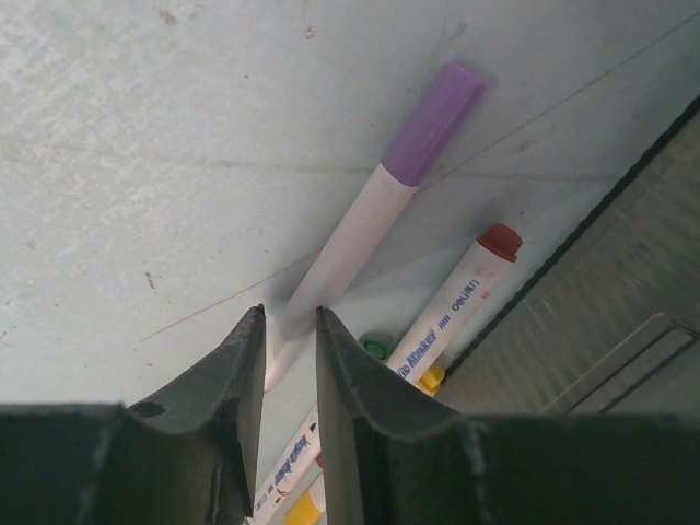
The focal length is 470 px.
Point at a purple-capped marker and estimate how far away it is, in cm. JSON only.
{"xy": [453, 93], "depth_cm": 11.6}
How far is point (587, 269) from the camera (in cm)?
13.6
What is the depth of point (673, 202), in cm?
12.0
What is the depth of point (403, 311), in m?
0.163
